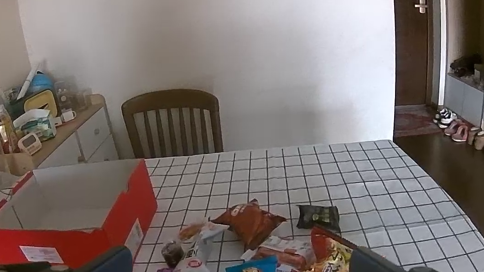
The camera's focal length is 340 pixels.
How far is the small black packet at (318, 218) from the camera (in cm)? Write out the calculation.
Physical size ≈ 6.5 cm
Endpoints: (299, 217), (339, 220)
Size in pixels = √((339 - 299)² + (220 - 217)²) = 40 px
Depth = focal length · physical size / size in pixels = 340 · 6.5 / 40 = 55.2 cm
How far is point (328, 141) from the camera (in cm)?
146.1
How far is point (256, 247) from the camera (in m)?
0.48
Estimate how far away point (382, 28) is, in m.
1.22
